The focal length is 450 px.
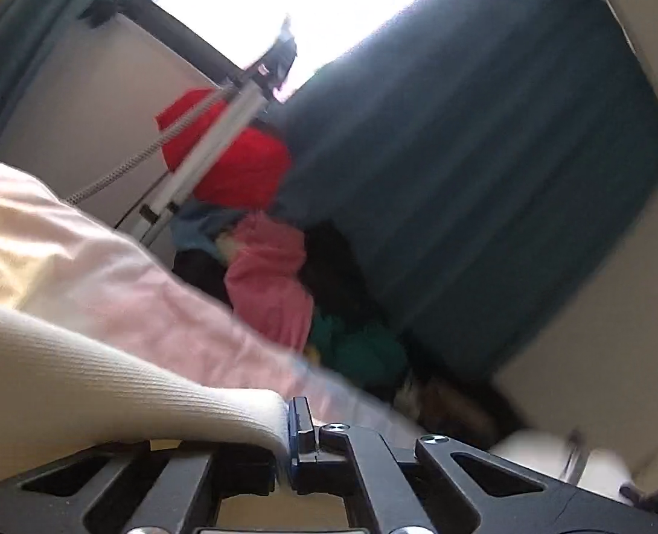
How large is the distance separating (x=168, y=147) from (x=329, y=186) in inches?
23.07

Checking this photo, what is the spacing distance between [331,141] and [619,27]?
1514mm

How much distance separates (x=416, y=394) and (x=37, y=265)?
1353 millimetres

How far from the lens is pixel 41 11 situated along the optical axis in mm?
1102

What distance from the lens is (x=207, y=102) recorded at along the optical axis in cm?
107.7

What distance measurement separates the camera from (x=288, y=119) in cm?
144.2

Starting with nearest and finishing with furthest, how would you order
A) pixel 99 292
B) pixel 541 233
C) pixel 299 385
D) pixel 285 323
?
pixel 99 292 < pixel 299 385 < pixel 285 323 < pixel 541 233

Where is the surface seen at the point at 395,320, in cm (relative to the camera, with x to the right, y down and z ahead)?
(26.3, 20.7, 174.2)

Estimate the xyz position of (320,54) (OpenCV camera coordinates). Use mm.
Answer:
(-16, -778, 1511)

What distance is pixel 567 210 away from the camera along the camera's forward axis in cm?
173.4

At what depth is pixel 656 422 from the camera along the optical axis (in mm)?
1249

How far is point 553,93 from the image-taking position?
1.557 meters

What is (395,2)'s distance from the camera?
143.7 centimetres

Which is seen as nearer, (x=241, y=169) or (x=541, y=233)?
(x=241, y=169)

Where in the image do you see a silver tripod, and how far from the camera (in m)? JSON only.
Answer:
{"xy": [212, 145], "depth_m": 1.034}

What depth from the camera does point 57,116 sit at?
4.315ft

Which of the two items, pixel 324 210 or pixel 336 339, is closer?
pixel 336 339

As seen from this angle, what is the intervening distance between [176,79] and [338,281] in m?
0.886
